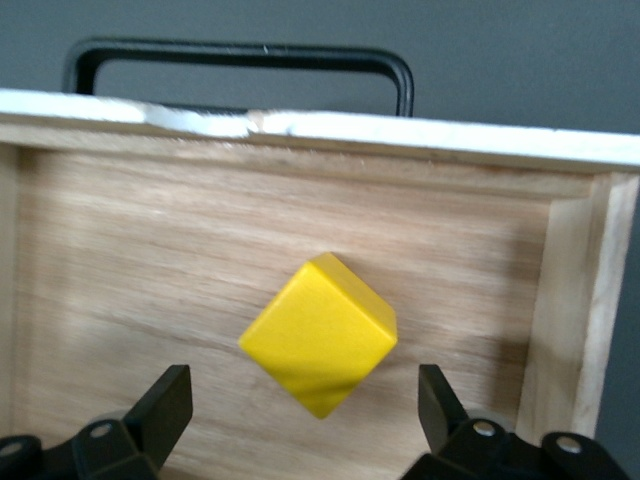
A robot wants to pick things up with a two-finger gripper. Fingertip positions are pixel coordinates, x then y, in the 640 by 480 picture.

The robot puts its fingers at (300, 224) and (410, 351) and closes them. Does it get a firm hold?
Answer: Yes

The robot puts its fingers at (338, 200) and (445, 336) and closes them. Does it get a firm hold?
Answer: No

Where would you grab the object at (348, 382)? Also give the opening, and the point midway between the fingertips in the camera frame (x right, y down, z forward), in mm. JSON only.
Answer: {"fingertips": [[269, 267], [382, 369]], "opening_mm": 71, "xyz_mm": [2, 36, 182]}

